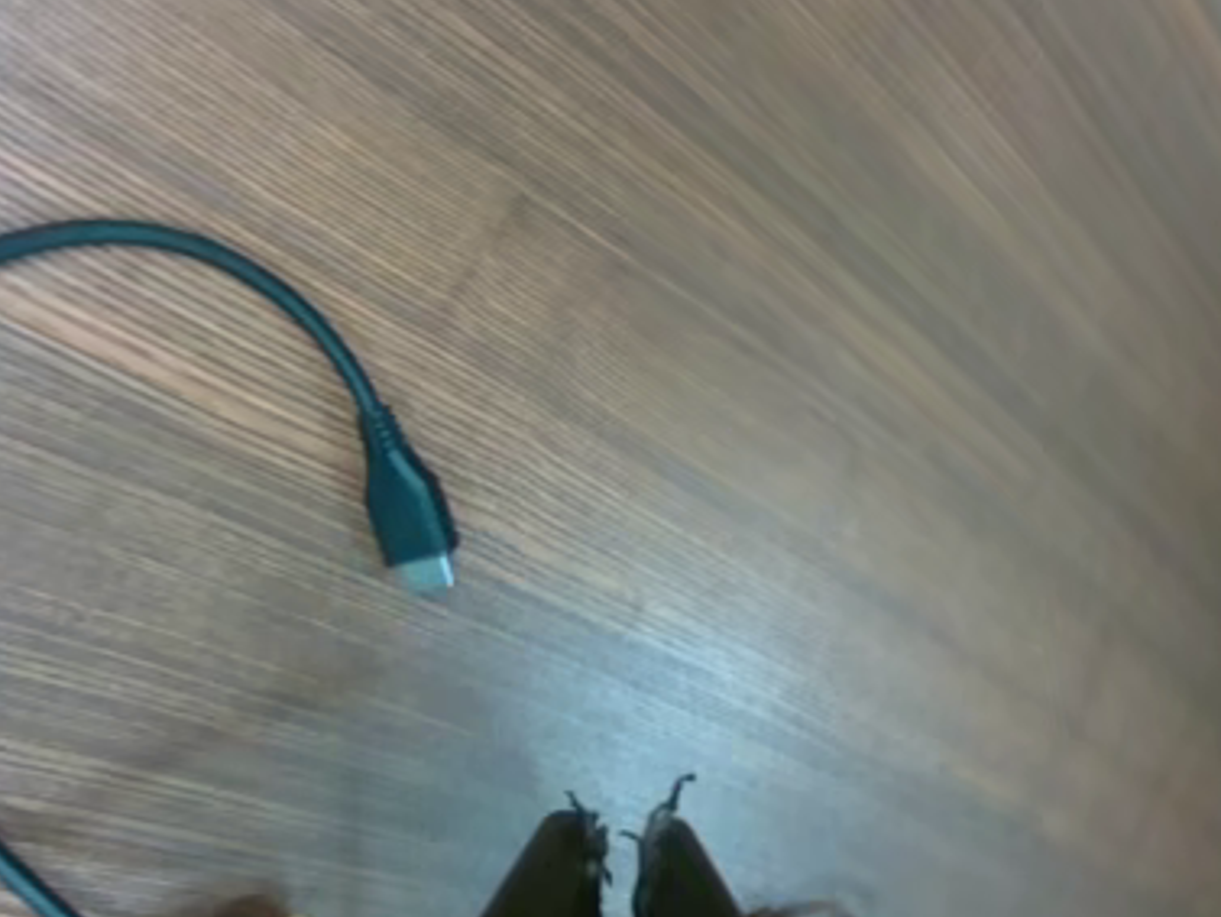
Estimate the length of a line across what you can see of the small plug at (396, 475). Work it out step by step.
Actual size ≈ 5.5 cm
Opposite edges: (374, 408), (435, 589)
Apparent size = √((435 - 374)² + (589 - 408)²) = 191 px
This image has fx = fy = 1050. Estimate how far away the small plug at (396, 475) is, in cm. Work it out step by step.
Distance = focal length · actual size / apparent size = 1050 · 5.5 / 191 = 30.2 cm
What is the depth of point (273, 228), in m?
0.265
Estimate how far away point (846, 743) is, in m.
0.412
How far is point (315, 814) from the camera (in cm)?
29.0
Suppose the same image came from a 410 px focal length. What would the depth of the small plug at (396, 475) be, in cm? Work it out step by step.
Distance = focal length · actual size / apparent size = 410 · 5.5 / 191 = 11.8 cm
